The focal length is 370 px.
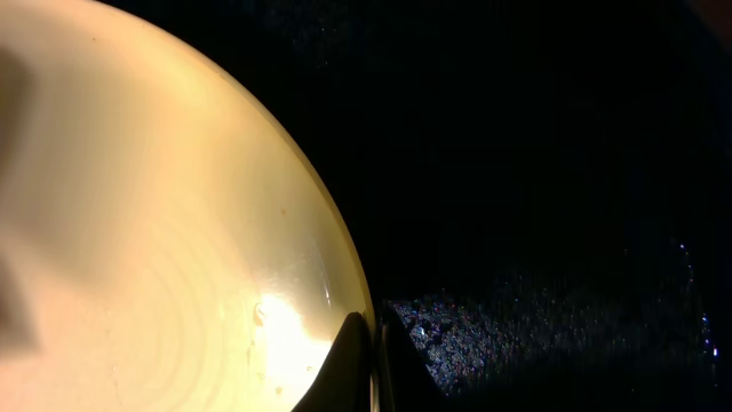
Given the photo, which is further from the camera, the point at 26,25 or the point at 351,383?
the point at 26,25

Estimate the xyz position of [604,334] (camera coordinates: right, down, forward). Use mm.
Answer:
(69, 37, 104)

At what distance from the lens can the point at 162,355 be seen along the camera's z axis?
0.380 ft

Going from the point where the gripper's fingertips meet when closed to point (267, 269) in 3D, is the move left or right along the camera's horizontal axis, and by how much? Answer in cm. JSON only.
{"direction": "left", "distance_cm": 2.7}

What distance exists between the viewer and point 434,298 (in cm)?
10.8

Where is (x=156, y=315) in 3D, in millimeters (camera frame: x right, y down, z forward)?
(-64, 34, 114)

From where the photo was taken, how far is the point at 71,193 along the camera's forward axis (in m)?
0.112

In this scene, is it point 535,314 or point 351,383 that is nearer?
point 351,383

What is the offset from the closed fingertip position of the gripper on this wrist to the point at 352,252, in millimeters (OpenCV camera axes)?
(-3, -21, 10)

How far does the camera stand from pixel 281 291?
10.7 centimetres

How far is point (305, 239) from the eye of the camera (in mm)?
104

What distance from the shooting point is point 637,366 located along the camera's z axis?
0.105 meters

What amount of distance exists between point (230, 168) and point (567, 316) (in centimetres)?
10.4

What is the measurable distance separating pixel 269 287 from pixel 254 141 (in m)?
0.042

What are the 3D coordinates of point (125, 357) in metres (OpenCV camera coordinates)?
(-0.076, 0.049, 0.117)

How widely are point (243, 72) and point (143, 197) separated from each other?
0.156ft

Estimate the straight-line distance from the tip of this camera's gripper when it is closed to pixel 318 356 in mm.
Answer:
21

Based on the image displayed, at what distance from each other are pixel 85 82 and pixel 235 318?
81 millimetres

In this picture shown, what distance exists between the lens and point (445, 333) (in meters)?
0.109

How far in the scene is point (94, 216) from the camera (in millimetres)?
112

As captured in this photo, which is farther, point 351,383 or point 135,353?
point 135,353

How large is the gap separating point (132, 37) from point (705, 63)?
15.0 centimetres

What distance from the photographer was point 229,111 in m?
0.102

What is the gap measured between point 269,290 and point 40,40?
96mm

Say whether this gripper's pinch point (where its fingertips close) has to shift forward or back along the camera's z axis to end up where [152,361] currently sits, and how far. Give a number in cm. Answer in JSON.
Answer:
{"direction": "forward", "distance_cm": 2.2}
